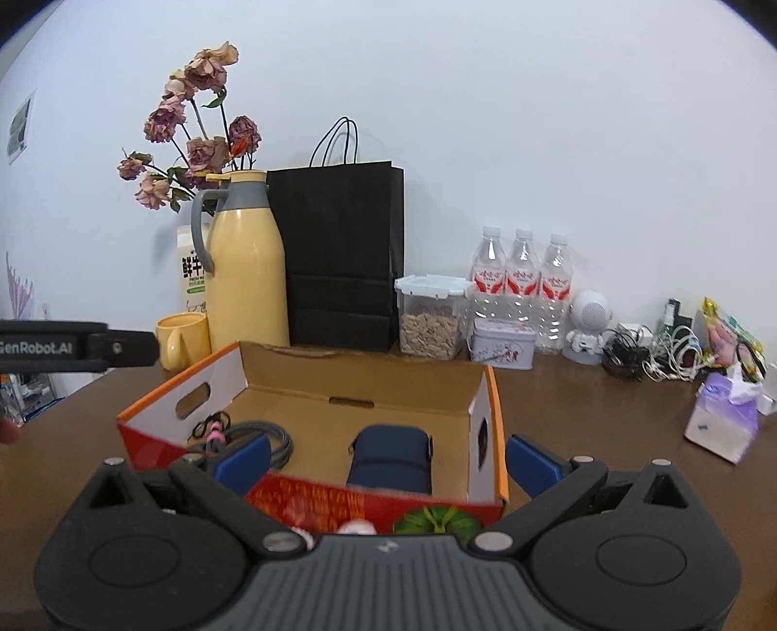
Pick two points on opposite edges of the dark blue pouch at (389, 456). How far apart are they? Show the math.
Real span ≈ 7.2 cm
Endpoints: (351, 453), (431, 461)
Apparent span = √((431 - 351)² + (461 - 453)²) = 80 px
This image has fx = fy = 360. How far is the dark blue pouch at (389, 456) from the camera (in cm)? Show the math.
Distance = focal length × real span / apparent span = 360 × 7.2 / 80 = 32.4 cm
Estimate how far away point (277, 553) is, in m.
0.053
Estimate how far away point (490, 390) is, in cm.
34.2
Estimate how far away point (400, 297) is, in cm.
58.2
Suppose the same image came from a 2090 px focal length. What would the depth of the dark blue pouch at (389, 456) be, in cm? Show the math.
Distance = focal length × real span / apparent span = 2090 × 7.2 / 80 = 188.1 cm
